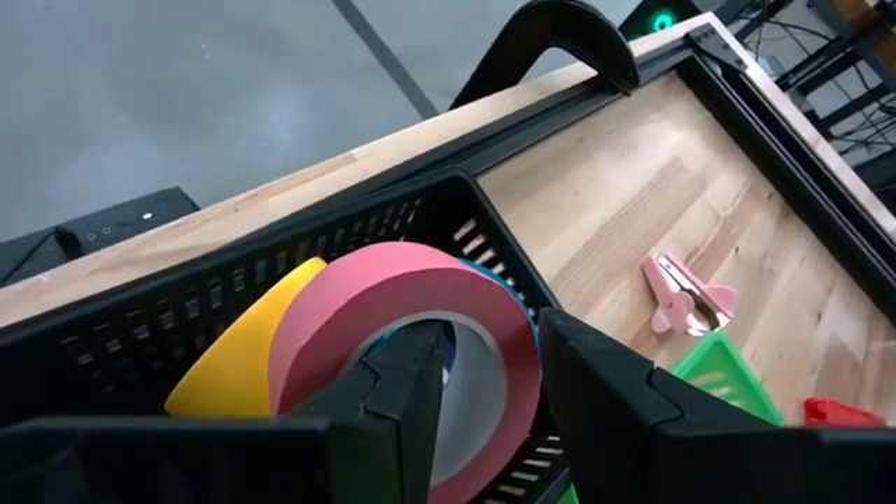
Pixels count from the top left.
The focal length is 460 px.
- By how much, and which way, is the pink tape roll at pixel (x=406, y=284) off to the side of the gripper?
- Left: 1.9 centimetres
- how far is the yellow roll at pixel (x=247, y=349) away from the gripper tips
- Approximately 6.4 centimetres
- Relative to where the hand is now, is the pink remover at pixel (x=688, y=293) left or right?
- Right
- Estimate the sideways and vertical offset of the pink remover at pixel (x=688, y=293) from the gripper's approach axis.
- Right: 12.8 centimetres, then down: 5.5 centimetres
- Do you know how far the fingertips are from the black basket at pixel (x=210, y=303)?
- Approximately 8.4 centimetres
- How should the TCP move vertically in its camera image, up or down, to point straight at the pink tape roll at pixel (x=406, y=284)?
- Up
